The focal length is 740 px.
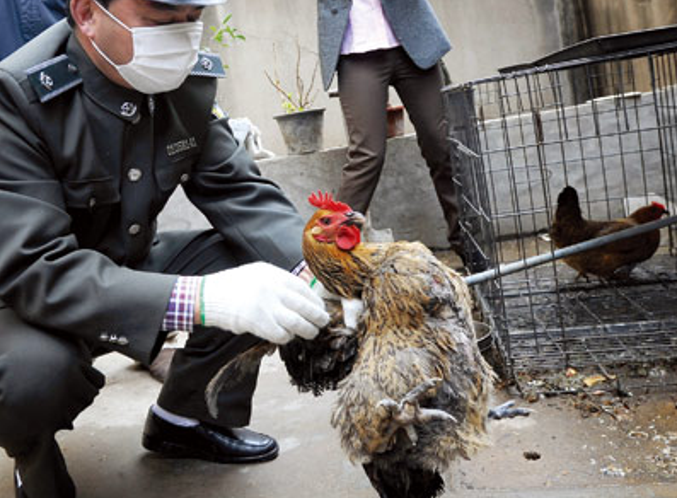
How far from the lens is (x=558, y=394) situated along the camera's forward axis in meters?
2.69

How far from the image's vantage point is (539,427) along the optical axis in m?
2.47

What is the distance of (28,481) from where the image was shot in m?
2.07

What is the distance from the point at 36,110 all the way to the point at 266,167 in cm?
315

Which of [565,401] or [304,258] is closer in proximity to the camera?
[304,258]

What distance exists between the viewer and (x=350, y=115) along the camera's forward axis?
411 cm

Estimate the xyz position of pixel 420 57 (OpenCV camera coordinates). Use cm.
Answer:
(45, -105, 395)

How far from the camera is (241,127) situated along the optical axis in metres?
4.98

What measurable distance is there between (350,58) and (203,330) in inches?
88.8

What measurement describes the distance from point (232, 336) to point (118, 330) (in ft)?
1.69

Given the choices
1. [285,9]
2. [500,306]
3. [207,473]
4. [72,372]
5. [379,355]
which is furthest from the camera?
[285,9]

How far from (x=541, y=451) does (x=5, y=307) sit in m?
1.63

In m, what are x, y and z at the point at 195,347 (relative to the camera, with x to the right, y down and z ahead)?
(-0.45, 0.31, 2.37)

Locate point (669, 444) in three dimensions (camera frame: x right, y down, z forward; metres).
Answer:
(1.01, 0.59, 2.24)

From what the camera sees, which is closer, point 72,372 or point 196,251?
point 72,372

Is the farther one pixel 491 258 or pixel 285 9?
pixel 285 9

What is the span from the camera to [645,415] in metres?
2.45

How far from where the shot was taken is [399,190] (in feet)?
17.1

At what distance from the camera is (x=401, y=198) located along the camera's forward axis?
5.20 m

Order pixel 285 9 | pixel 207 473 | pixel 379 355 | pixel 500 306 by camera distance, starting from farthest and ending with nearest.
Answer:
pixel 285 9, pixel 500 306, pixel 207 473, pixel 379 355

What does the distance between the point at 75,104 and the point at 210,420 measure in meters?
1.13

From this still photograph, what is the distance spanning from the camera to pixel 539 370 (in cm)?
291

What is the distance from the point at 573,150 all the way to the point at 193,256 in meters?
3.45
